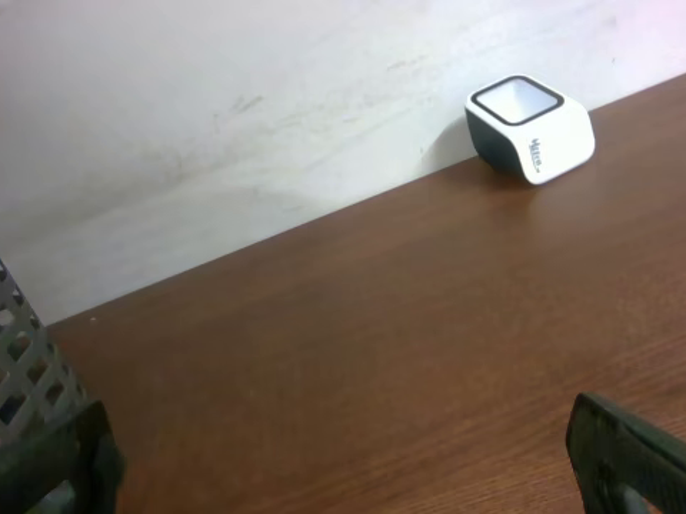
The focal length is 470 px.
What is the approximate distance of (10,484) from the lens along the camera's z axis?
71mm

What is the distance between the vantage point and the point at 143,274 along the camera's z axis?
0.65 metres

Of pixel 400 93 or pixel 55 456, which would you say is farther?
pixel 400 93

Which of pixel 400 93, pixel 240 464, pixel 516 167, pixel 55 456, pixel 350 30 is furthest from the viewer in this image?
pixel 400 93

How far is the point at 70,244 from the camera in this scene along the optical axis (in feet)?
2.03

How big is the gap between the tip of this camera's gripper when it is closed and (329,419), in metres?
0.25

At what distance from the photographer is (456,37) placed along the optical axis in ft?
1.80

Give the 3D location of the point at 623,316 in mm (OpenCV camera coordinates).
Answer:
(192, 40, 315)

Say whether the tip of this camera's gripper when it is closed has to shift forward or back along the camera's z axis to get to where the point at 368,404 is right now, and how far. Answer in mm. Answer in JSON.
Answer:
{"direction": "forward", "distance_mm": 236}

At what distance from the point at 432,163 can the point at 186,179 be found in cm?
32.2

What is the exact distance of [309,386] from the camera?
14.53 inches

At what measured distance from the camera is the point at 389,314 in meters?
0.41

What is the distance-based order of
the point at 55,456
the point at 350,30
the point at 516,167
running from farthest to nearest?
the point at 350,30 > the point at 516,167 > the point at 55,456

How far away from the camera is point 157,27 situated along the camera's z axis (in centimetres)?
51.1

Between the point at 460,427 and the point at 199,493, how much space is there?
7.26 inches

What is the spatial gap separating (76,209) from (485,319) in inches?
20.63

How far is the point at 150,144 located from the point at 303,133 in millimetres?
188

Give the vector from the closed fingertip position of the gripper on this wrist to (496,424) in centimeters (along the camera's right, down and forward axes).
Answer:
(9.4, 6.8, 18.6)

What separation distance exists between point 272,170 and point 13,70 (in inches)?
12.07

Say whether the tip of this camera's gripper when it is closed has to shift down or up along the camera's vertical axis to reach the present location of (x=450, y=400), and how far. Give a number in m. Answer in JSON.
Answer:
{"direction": "down", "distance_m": 0.062}

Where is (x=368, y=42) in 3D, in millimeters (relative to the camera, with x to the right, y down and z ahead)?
(29, -252, 541)

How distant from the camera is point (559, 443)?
258mm

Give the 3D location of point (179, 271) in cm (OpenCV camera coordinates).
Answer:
(-23.1, 2.1, 65.4)

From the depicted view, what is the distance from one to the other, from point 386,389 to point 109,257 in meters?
0.47

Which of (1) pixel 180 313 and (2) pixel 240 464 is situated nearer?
(2) pixel 240 464

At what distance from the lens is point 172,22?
1.674 feet

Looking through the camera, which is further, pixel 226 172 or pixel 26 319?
pixel 226 172
